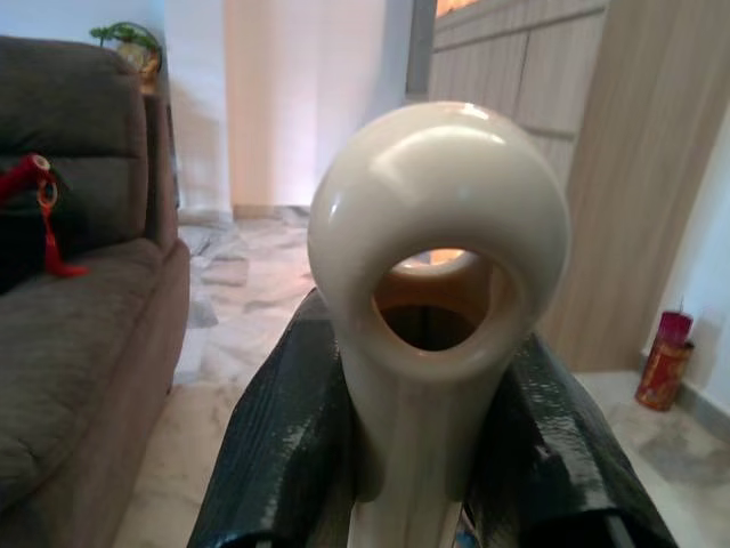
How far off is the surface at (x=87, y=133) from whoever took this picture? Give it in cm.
85.6cm
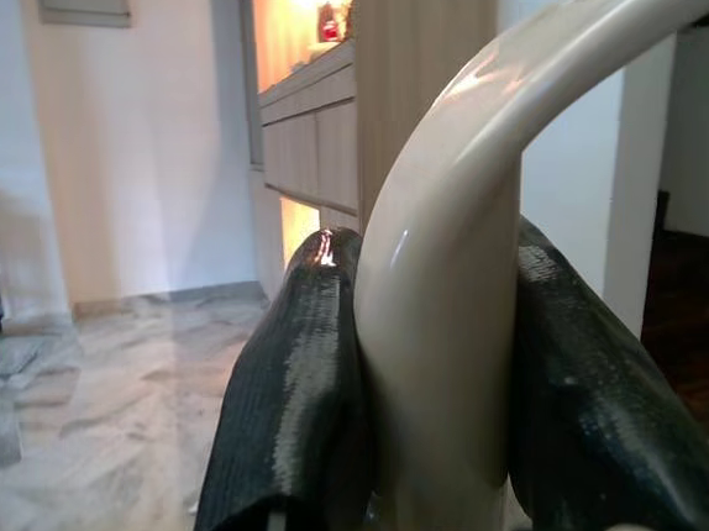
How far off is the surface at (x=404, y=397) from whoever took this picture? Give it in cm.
6.4cm
